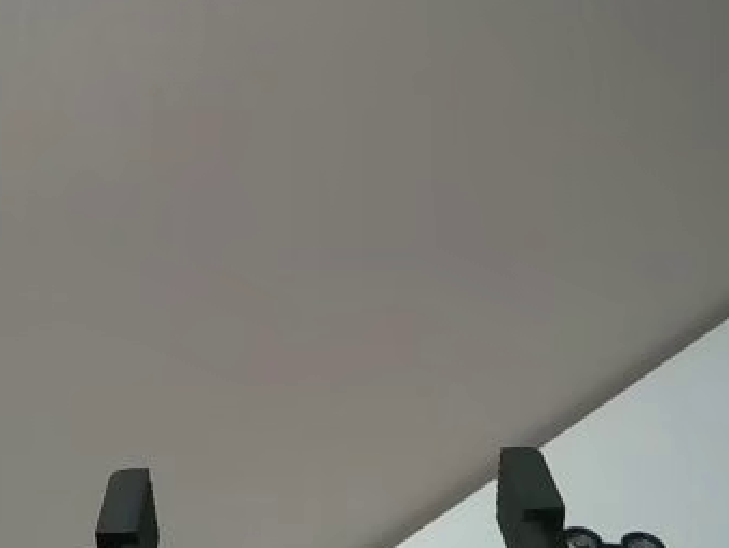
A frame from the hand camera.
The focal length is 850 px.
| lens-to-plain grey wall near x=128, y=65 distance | 30.9 centimetres |
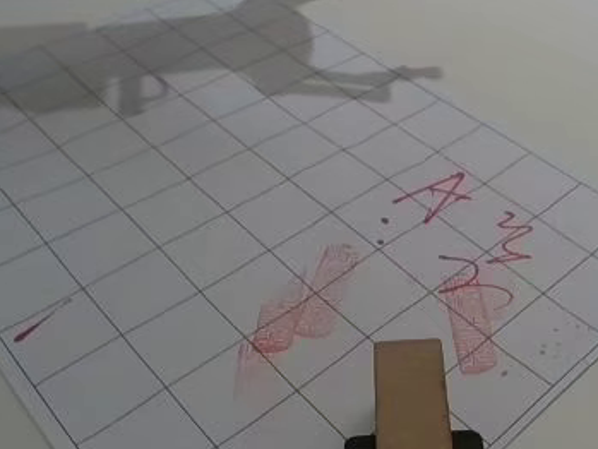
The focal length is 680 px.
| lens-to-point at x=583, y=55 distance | 32.3 centimetres |
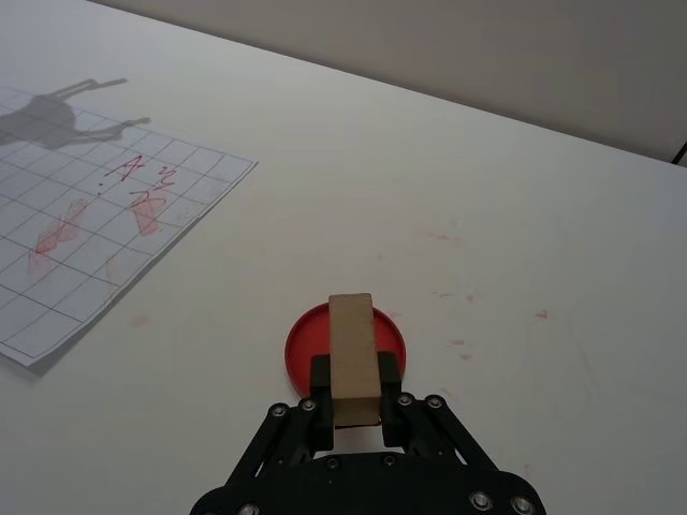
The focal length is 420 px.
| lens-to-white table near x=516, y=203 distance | 32.9 centimetres |
